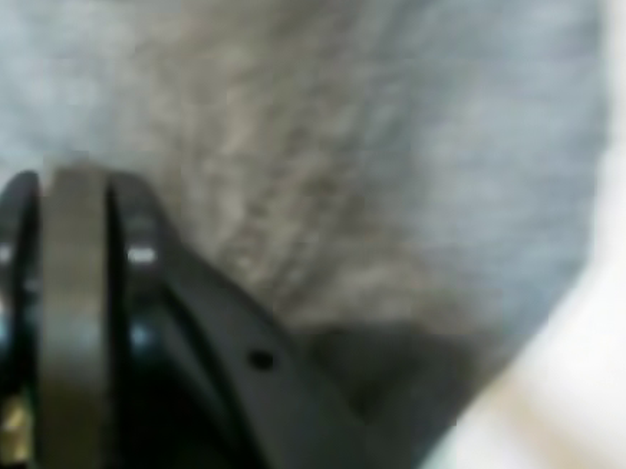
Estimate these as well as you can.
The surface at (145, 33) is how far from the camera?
about 11.5 cm

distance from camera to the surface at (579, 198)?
about 11.9 cm

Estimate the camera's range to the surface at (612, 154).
about 12.0 cm

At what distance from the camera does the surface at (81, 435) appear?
about 8.9 cm

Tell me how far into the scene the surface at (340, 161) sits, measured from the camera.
about 11.6 cm

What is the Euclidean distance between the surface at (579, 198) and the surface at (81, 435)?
about 7.4 cm

